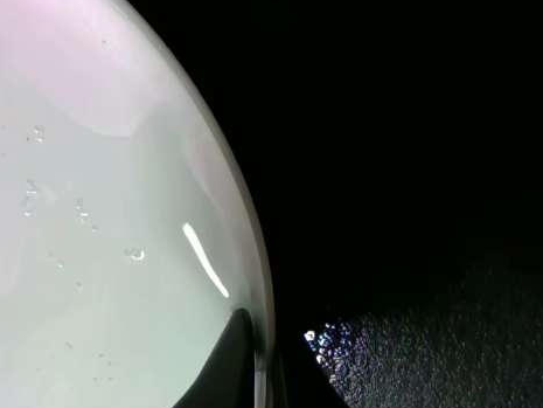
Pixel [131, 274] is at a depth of 10.1 centimetres.
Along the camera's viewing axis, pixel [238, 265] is 9.3 centimetres out.
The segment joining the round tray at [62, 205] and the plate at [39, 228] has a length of 1.1 centimetres.
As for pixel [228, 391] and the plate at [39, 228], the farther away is the plate at [39, 228].
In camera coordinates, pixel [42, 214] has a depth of 10.1 centimetres.
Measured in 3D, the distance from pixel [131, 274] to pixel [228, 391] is 5.2 centimetres.
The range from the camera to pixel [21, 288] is 10.9 centimetres.
